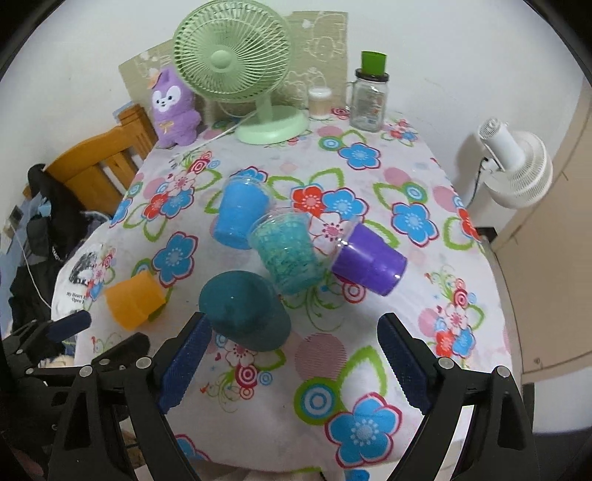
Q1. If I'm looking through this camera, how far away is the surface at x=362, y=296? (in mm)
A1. 265 mm

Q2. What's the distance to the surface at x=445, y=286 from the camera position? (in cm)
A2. 25.7 cm

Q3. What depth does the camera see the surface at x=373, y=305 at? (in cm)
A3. 25.9 cm

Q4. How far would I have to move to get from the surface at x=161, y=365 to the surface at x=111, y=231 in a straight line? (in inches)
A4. 18.1 in

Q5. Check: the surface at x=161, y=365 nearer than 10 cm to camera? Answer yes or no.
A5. yes

